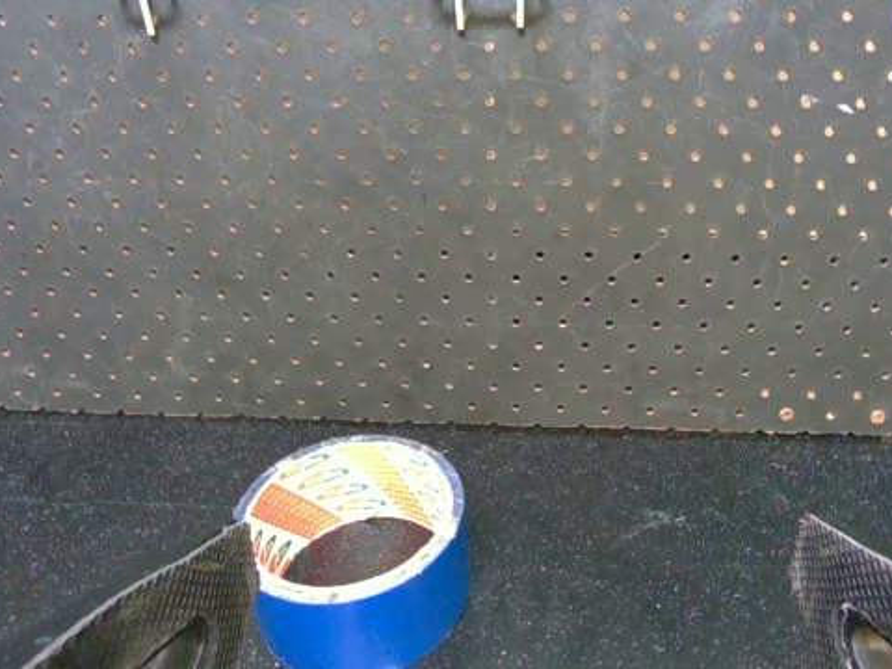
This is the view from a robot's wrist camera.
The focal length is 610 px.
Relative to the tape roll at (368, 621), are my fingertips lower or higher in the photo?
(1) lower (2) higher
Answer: 2
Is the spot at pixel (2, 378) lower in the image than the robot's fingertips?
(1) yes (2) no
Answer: 2
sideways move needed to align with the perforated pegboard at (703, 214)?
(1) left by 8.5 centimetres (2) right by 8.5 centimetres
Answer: 2
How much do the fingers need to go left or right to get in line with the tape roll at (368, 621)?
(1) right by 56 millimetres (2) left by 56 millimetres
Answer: 2
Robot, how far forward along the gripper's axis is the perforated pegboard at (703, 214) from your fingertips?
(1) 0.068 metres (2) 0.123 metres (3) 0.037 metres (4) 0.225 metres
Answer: 4
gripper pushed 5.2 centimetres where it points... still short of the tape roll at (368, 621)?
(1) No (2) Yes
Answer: 2
